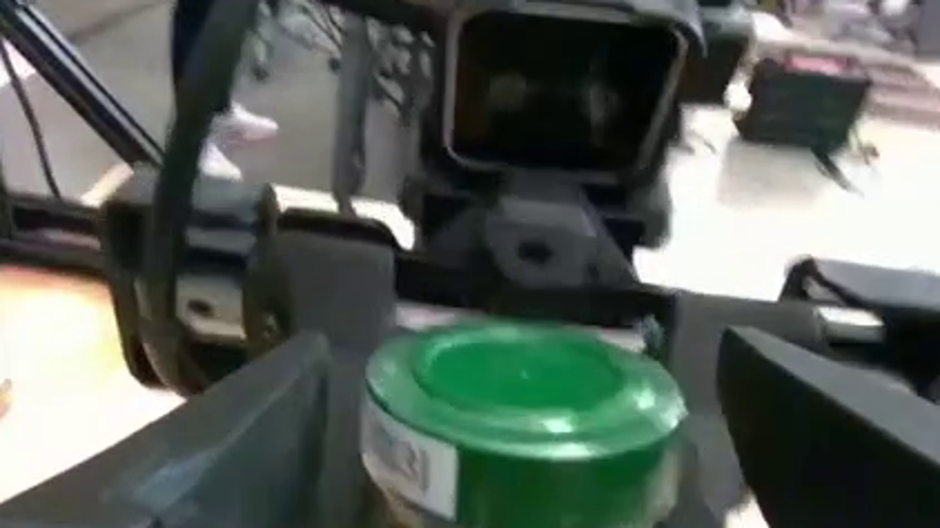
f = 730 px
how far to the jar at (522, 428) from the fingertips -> Something like 0.039 m.
